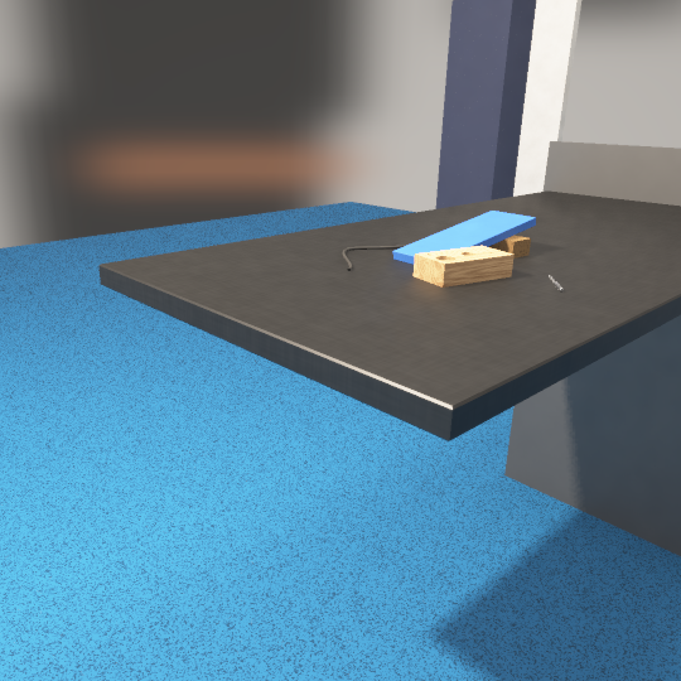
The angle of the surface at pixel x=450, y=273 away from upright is 0°.
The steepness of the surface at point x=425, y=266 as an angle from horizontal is 90°.
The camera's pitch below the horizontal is 20°.
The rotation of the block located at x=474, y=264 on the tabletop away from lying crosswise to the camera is 31°.
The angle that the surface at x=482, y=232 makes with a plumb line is 80°.
